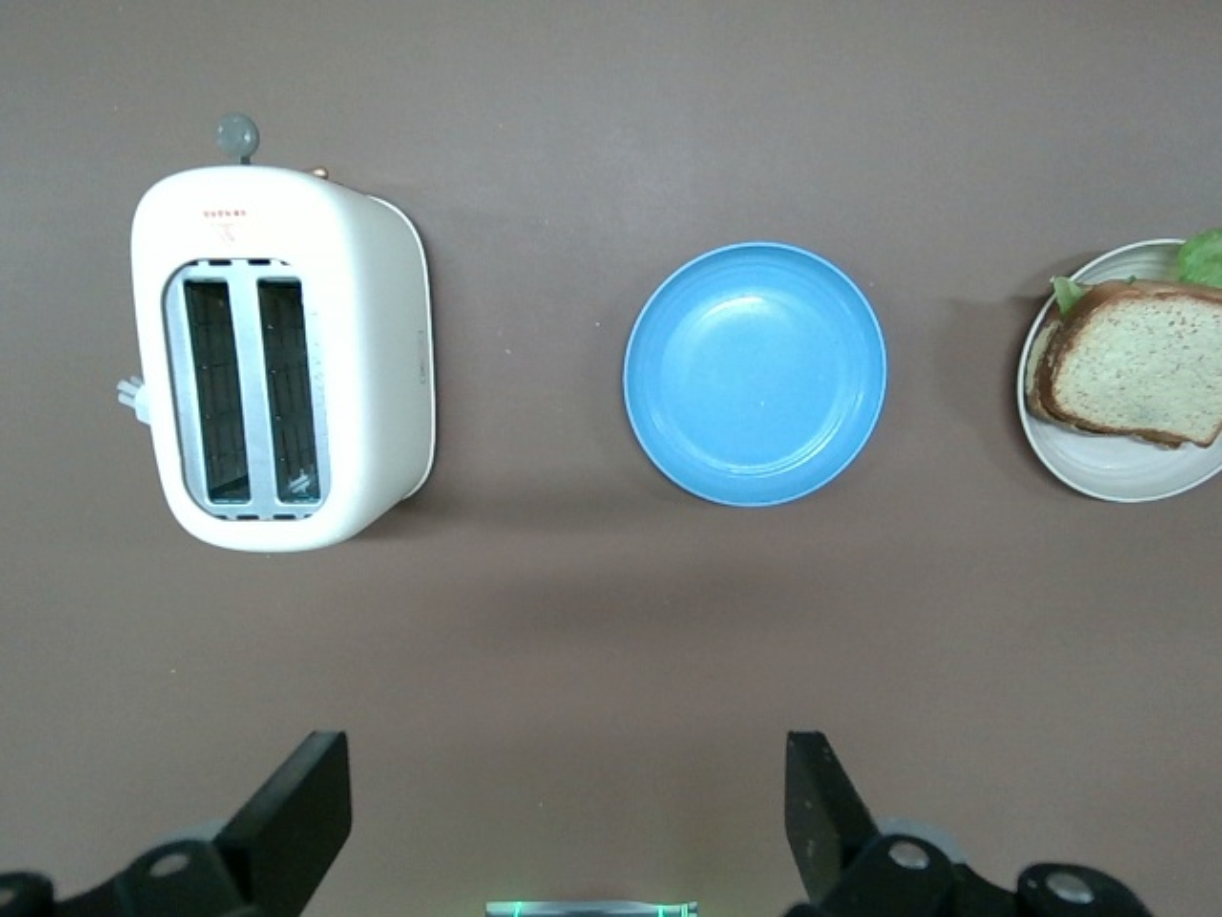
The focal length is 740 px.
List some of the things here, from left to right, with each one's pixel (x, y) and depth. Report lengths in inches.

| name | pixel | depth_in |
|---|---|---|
| white toaster | [287, 402] | 17.8 |
| blue plate | [755, 373] | 22.7 |
| white plate | [1116, 469] | 23.1 |
| sandwich | [1137, 358] | 20.1 |

